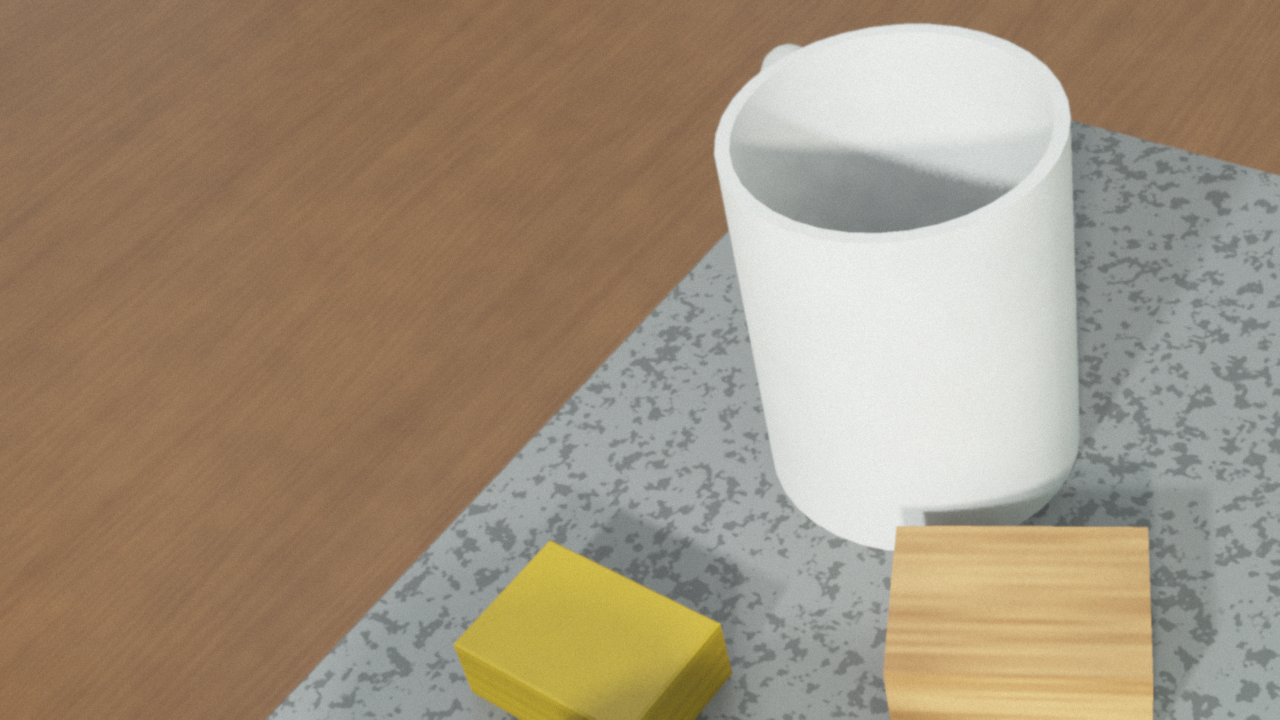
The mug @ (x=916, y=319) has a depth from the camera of 382 mm.
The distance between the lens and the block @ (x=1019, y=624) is 386 mm.
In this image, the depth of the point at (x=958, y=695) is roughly 384 mm.
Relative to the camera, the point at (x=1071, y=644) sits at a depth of 380 mm.
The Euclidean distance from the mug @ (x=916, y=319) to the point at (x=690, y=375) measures 113 mm.
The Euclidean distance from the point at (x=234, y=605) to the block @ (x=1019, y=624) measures 1251 mm.
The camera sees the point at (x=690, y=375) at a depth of 486 mm.
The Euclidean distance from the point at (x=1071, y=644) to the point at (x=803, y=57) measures 138 mm.
